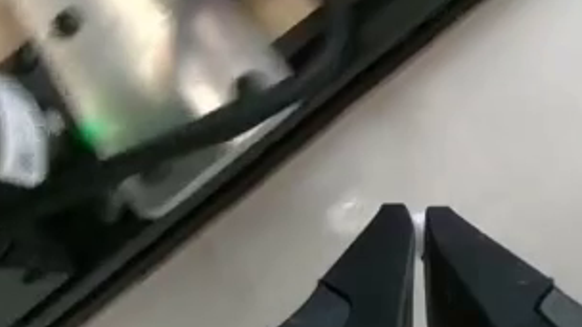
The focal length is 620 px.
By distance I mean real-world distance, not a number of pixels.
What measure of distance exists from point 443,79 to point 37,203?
105mm

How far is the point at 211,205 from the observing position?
0.567 feet

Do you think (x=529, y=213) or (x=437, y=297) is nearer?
(x=437, y=297)

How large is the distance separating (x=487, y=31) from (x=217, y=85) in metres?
0.075

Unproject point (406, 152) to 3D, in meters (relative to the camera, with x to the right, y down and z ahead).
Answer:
(0.032, -0.003, 0.166)

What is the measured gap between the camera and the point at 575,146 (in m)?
0.151

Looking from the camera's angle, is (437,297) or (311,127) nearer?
(437,297)

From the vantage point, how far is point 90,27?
0.595ft

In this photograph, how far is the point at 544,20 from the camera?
0.161 meters

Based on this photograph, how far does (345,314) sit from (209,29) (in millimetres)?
117

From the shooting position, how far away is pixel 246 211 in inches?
6.96

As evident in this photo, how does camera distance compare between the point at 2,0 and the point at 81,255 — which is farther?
the point at 2,0

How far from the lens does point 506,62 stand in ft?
0.531

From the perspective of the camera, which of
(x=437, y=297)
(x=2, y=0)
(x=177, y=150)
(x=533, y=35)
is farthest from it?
(x=2, y=0)

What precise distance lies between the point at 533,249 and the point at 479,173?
0.077 ft

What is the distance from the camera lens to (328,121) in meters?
0.173

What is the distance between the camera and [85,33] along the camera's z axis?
18.1 centimetres

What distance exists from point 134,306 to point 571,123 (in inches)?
5.06

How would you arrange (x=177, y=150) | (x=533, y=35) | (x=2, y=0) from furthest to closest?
(x=2, y=0), (x=533, y=35), (x=177, y=150)

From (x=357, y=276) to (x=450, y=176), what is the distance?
0.298 feet

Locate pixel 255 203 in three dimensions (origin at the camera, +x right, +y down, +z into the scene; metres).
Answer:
(-0.009, 0.011, 0.176)

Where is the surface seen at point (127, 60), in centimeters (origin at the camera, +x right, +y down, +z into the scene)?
(-4.4, -2.9, 17.4)

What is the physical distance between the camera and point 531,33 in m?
0.161
